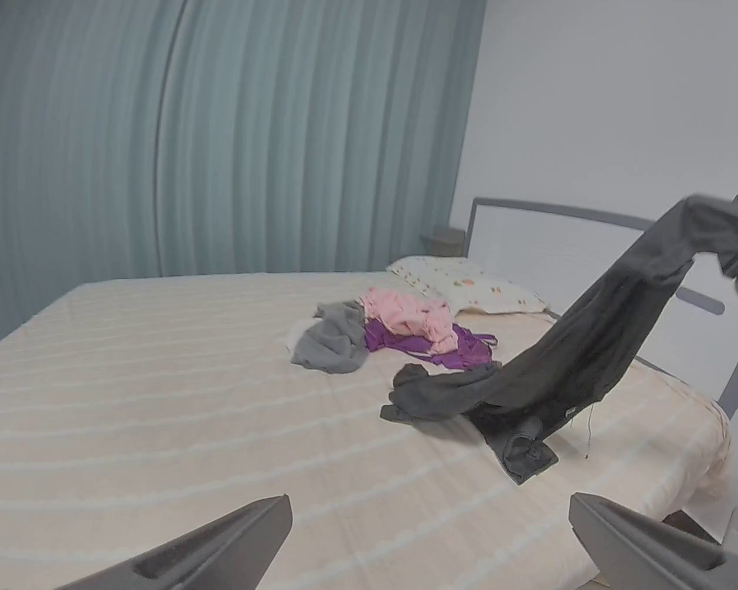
(1) Is point (499, 324) more in the foreground than point (270, 184)?
Solution: yes
(2) From the camera's point of view, is point (293, 183) or point (523, 473) farther away?
Solution: point (293, 183)
(3) Depth reading at point (560, 239) (m)?
Solution: 1.044 meters
(4) depth of point (398, 86)
I need it in m.
Solution: 1.628 meters
